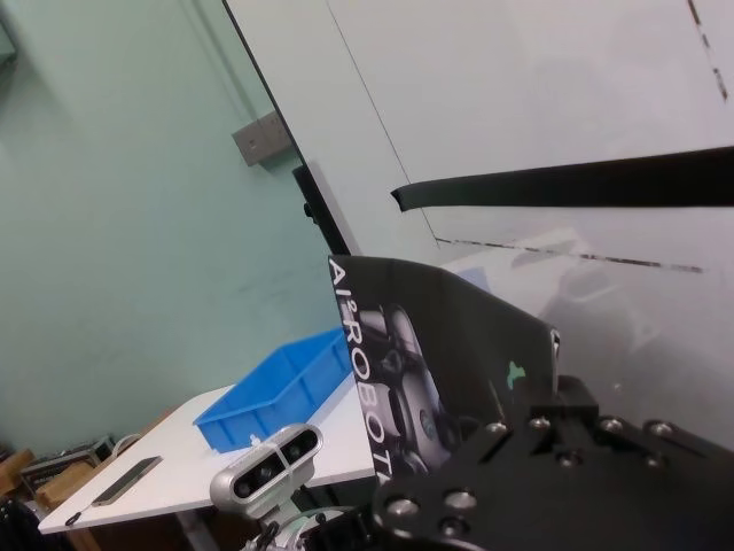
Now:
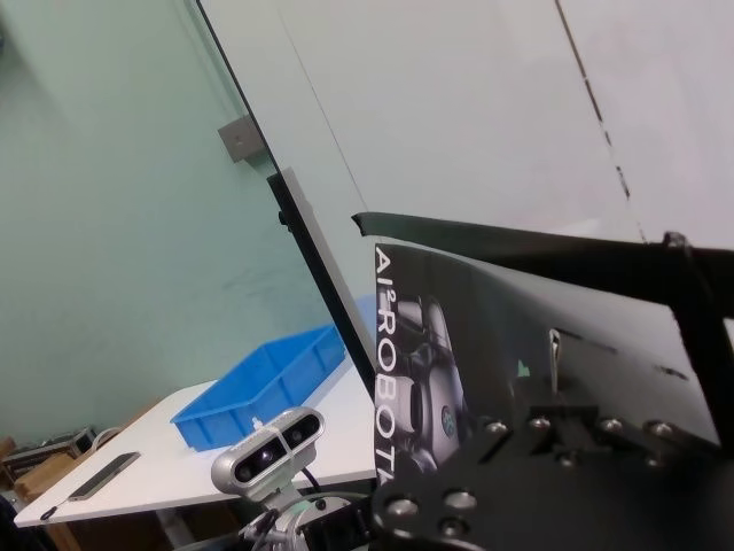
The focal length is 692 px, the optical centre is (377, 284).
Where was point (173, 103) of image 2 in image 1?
[187, 109]
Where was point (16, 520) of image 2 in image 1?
[41, 527]
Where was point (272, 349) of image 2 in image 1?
[290, 351]
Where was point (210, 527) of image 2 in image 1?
[231, 531]
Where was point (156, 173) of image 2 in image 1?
[171, 179]
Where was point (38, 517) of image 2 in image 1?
[62, 523]
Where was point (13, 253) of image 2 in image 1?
[29, 263]
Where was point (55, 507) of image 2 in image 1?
[79, 513]
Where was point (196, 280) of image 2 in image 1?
[212, 285]
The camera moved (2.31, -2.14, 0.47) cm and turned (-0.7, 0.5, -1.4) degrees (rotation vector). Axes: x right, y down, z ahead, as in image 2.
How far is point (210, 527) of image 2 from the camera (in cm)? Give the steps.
Match in image 1: (231, 531)
Lens distortion: small
Corrected for the turn = (231, 531) rotated by (0.7, -0.5, 1.4) degrees = (219, 518)
Shift in x = 219 − 210 = 9 px, too small to triangulate
Depth by eye ≈ 183.7 cm
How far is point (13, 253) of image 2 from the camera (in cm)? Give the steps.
Match in image 1: (29, 263)
Lens distortion: small
Corrected for the turn = (29, 263) rotated by (0.7, -0.5, 1.4) degrees = (22, 246)
Shift in x = 22 − 13 = 9 px, too small to triangulate
Depth by eye ≈ 204.4 cm
